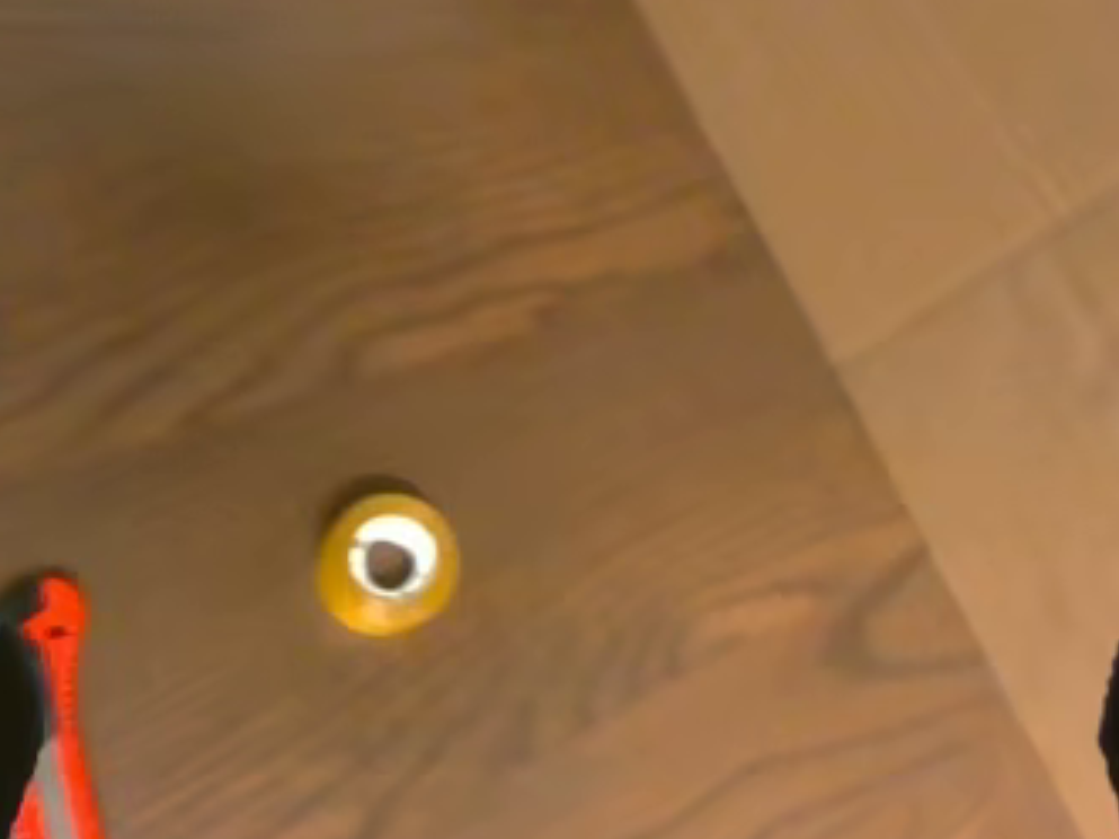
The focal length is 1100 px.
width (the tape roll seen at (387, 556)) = 6 centimetres.
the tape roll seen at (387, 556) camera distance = 46 centimetres.
